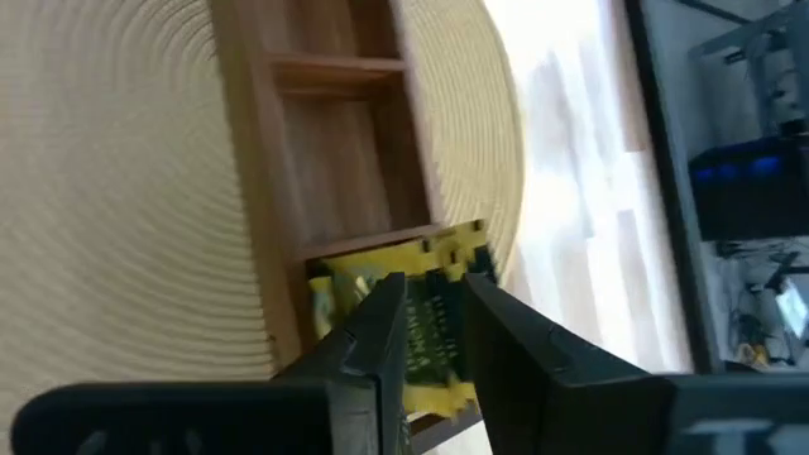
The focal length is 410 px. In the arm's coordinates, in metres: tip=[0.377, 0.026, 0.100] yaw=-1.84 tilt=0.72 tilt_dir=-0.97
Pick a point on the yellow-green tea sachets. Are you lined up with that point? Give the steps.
Yellow-green tea sachets: at (424, 293)
Going straight down, the gripper lands at: (314, 296)
Error right in the image: about 0.018 m
Error up in the image: about 0.001 m
Image right, in the arm's axes = (cos(yaw), sin(yaw)) = (cos(-1.84), sin(-1.84)) = (-0.266, -0.964)
Image up, in the arm's axes = (-sin(yaw), cos(yaw)) = (0.964, -0.266)
Move = error right * image right + error up * image up = 0.018 * (-0.266, -0.964) + 0.001 * (0.964, -0.266) = (-0.004, -0.018) m
Target = tip + move = (0.377, 0.026) + (-0.004, -0.018) = (0.373, 0.008) m
Distance to move = sqrt((-0.004)^2 + (-0.018)^2) = 0.018 m
Lined up (within 0.02 m)? 0.018 < 0.02, so yes
